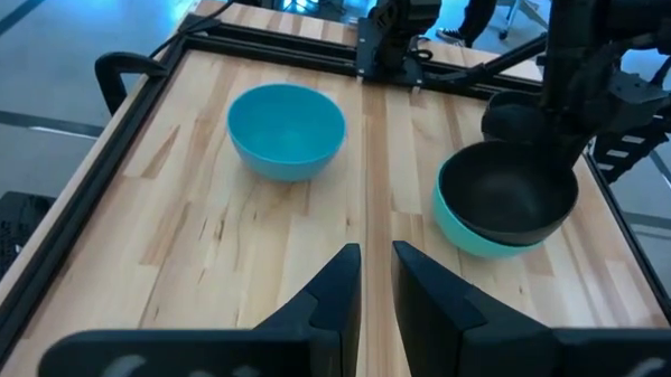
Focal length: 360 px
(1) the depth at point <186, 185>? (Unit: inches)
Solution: That's 18 in.
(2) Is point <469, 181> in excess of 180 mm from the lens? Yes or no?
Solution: yes
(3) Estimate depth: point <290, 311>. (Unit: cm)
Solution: I'd say 6 cm.
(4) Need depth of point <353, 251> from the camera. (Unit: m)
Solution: Close to 0.10 m.
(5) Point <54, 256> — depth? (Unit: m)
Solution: I'd say 0.37 m.
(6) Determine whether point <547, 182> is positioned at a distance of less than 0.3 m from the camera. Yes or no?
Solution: no
